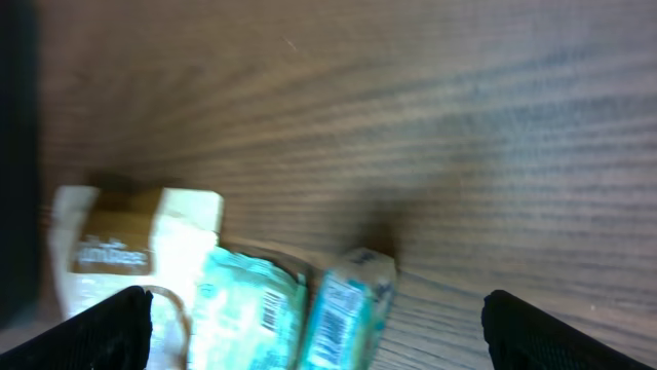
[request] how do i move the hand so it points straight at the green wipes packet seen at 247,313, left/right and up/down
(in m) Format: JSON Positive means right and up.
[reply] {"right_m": -0.049, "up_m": -0.089}
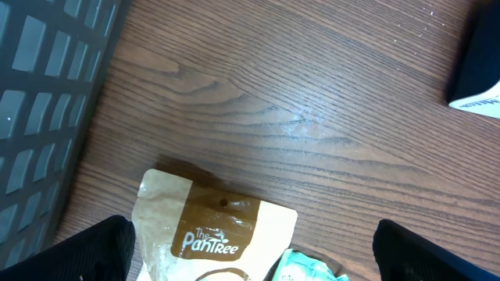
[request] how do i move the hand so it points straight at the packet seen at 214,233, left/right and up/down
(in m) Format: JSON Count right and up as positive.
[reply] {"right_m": -0.032, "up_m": -0.103}
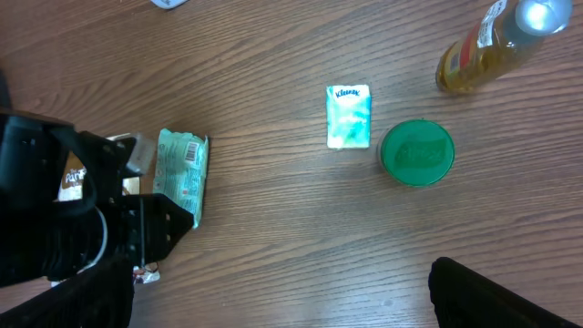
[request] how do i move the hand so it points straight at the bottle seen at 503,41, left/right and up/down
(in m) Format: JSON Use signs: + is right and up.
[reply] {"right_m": 0.156, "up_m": 0.063}
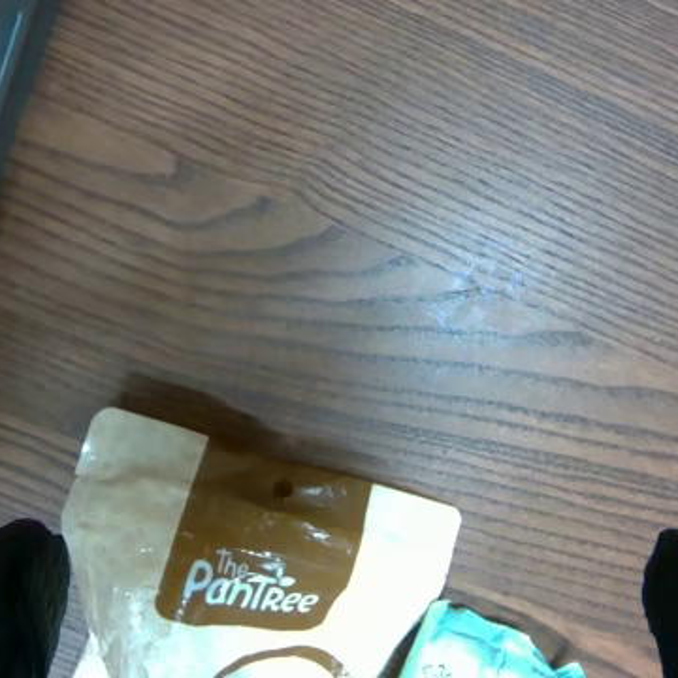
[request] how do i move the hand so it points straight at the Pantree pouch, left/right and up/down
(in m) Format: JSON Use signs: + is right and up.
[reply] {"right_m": -0.032, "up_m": -0.103}
